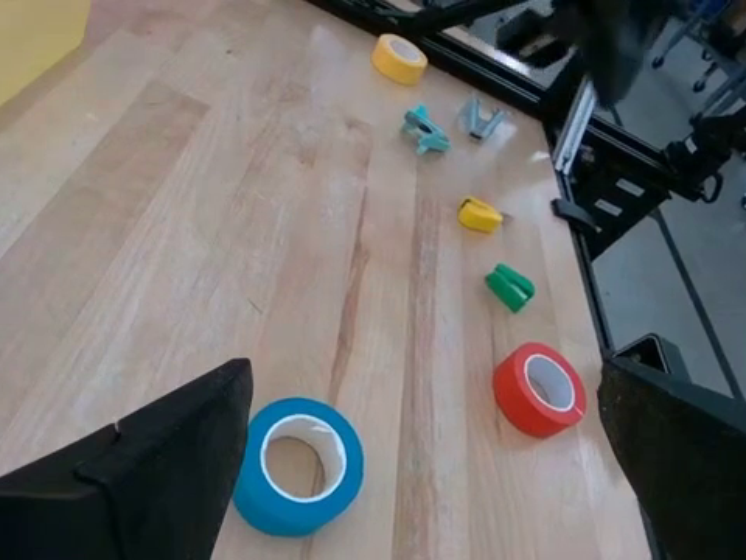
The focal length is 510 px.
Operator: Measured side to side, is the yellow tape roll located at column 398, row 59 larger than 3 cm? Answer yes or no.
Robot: Yes
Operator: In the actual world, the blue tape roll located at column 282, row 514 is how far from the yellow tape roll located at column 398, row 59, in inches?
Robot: 19.3 in
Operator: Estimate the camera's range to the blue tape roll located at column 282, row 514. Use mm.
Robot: 218 mm
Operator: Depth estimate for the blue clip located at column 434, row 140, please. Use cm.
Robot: 49.8 cm
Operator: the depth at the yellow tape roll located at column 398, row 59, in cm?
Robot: 55.4 cm
